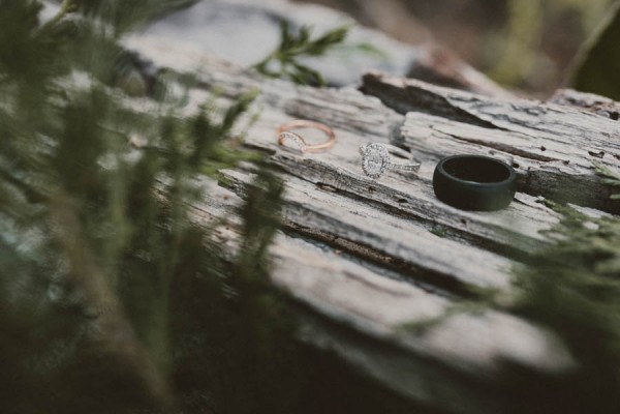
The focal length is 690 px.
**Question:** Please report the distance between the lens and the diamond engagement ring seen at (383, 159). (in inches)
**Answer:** 8.5

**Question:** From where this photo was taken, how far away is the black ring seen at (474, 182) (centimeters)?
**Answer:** 19.7

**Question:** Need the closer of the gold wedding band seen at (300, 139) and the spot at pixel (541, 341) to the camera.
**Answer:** spot at pixel (541, 341)

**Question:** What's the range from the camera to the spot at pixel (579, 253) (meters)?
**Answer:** 0.172

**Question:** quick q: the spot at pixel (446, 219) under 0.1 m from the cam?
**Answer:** Nope.

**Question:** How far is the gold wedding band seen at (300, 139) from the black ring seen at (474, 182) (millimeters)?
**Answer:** 61

